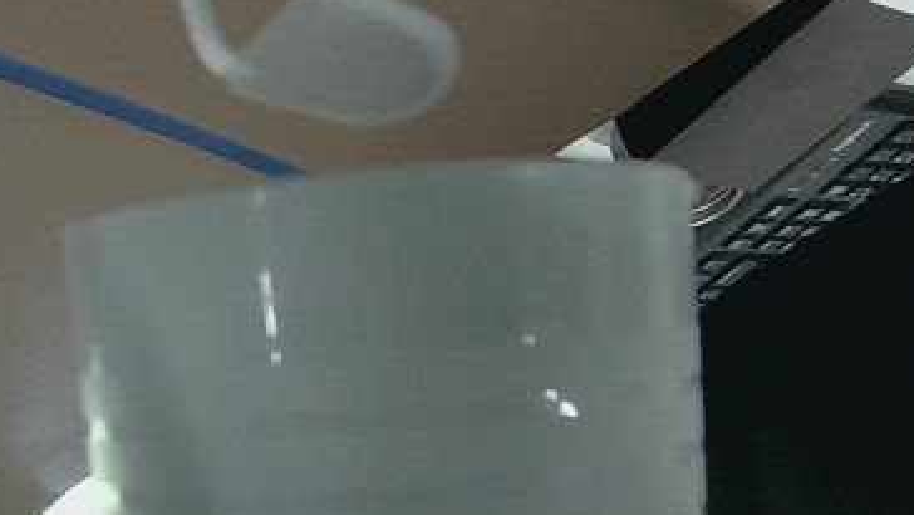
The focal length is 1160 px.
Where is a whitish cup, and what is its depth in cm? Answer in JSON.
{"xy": [382, 430], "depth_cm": 9.5}
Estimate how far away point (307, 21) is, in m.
0.127
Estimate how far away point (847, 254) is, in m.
0.466
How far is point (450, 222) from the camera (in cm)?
9.6
